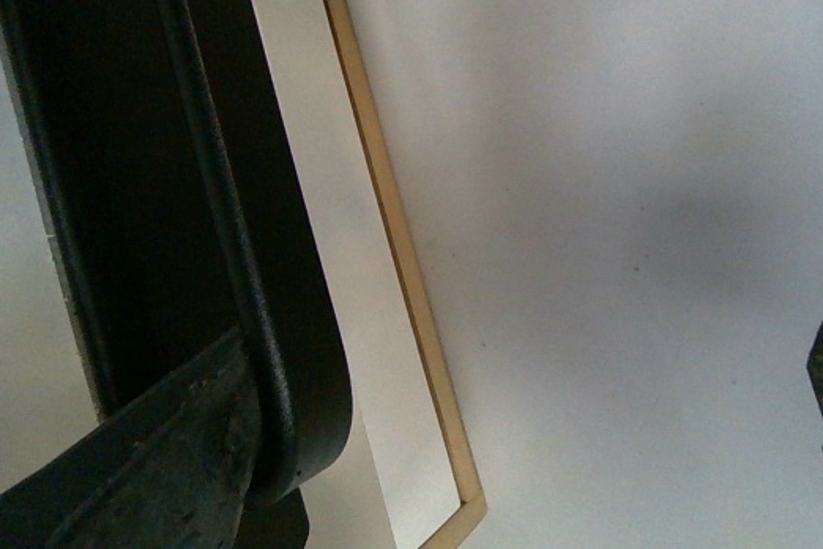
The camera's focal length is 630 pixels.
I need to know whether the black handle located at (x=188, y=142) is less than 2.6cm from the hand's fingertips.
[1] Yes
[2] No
2
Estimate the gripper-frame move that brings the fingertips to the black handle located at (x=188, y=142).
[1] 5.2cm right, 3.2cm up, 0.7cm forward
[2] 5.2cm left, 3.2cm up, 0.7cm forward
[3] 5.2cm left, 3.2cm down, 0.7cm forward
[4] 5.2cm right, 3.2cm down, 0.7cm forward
2
